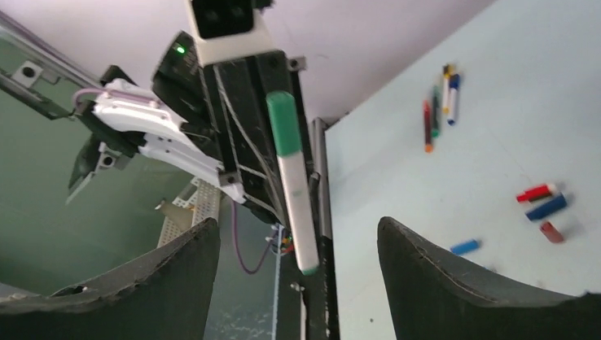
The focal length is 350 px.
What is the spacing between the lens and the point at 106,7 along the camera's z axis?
721 mm

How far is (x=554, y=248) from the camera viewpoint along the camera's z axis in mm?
359

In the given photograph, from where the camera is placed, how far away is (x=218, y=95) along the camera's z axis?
253 millimetres

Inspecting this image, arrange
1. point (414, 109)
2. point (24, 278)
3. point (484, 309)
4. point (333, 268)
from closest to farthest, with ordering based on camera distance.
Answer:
point (484, 309) → point (333, 268) → point (414, 109) → point (24, 278)

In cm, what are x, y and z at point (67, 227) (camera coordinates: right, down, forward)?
(-108.8, 26.9, 161.6)

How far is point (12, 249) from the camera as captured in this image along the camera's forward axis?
167.9 centimetres

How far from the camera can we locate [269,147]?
8.97 inches

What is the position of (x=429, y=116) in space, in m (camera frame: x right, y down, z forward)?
(0.219, -0.090, 0.597)

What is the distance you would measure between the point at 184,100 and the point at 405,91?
0.492 metres

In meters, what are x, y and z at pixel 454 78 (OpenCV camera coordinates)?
(0.260, -0.154, 0.593)

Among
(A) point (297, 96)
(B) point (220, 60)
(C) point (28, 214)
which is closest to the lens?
(B) point (220, 60)

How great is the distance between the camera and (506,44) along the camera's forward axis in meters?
0.560

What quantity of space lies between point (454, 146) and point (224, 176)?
0.385 metres

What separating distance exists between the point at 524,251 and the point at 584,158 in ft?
0.405

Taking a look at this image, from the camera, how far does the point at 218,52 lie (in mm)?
256

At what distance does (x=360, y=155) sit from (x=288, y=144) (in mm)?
533

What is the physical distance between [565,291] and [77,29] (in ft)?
3.116

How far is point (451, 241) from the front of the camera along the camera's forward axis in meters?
0.450

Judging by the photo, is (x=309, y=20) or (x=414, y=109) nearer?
(x=414, y=109)

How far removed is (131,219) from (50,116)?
96.8 cm

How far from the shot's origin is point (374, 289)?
50.0 centimetres

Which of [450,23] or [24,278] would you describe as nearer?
[450,23]
